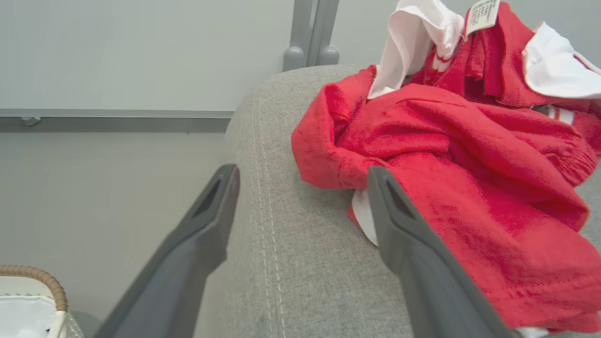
Query: Is the seat seen at <297, 308> nearer than 8 cm to the camera or not?
(A) Yes
(B) No
Result: B
Query: Please report the distance between the lens and the surface at <519, 285>.
(A) 4.3 cm
(B) 9.8 cm
(C) 14.8 cm
(D) 6.5 cm
Result: C
Query: Which sits further from the lens, the clothing seen at <462, 176> or the surface at <502, 65>?
(A) the surface at <502, 65>
(B) the clothing seen at <462, 176>
Result: A
Query: From this vantage point, how far off is the surface at <439, 209>?
(A) 15.0 cm
(B) 7.3 cm
(C) 30.8 cm
Result: A
Query: Estimate the true distance between the seat seen at <297, 308> and the surface at <465, 193>.
(A) 40.8 cm
(B) 5.8 cm
(C) 21.3 cm
(D) 11.2 cm
Result: D
Query: Looking at this photo, what's the depth of the surface at <50, 288>?
(A) 34.2 cm
(B) 22.4 cm
(C) 9.6 cm
(D) 14.7 cm
Result: A
Query: Judging from the image, how far is the clothing seen at <462, 176> from the surface at <580, 10>?
(A) 131.4 cm
(B) 74.0 cm
Result: B
Query: Tell me by how much the surface at <580, 10> is farther from the camera than the surface at <463, 296>.
(A) 27.0 cm
(B) 55.7 cm
Result: B
